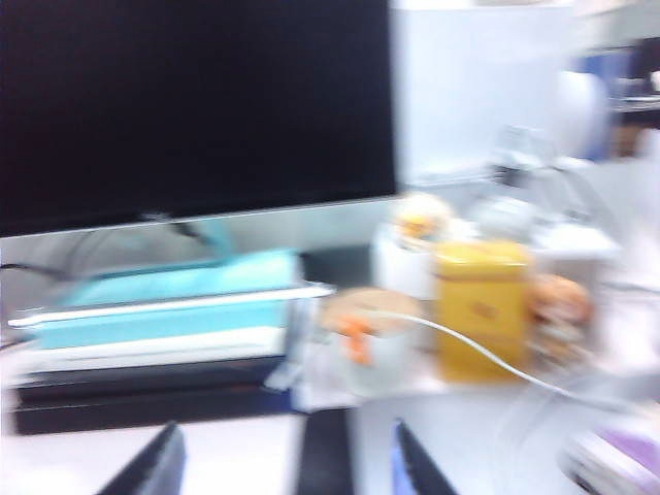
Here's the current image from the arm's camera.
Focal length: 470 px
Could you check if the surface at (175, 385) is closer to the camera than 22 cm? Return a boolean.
false

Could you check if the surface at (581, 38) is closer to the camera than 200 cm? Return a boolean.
true

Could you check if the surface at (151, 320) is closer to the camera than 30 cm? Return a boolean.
false

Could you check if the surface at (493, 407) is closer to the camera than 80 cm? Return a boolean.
true

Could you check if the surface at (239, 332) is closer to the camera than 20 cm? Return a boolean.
false

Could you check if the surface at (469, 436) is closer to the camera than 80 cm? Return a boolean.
true

